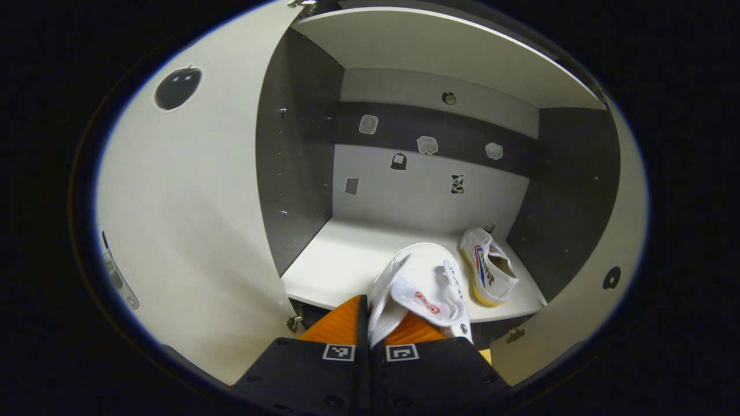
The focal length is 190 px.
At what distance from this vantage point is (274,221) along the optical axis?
0.232 metres

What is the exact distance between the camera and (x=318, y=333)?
0.079m

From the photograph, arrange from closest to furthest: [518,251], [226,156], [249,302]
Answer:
[226,156], [249,302], [518,251]

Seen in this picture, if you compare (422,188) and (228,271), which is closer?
(228,271)

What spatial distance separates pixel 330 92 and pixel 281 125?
0.183 meters

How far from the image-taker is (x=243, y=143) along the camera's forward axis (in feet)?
0.413

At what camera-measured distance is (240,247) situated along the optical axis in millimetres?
147

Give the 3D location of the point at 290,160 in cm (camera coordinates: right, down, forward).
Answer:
(-11.5, -8.1, 24.2)

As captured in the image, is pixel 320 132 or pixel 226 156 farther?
pixel 320 132

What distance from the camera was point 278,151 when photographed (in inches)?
8.23

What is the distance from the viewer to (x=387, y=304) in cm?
11.4

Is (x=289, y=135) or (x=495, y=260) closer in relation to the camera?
(x=289, y=135)

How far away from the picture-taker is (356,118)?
1.223 feet

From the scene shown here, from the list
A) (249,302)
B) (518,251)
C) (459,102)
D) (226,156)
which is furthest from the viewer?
(518,251)

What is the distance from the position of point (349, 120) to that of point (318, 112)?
0.374 feet

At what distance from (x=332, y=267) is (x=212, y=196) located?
244mm

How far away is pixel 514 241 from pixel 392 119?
46.6cm

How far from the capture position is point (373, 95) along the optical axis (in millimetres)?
339

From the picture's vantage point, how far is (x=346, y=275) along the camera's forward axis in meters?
0.292

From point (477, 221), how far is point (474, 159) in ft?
0.595

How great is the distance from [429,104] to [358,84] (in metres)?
0.169

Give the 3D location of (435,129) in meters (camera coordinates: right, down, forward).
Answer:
(0.143, -0.199, 0.351)

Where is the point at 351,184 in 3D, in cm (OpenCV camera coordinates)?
(-4.4, -7.1, 44.9)
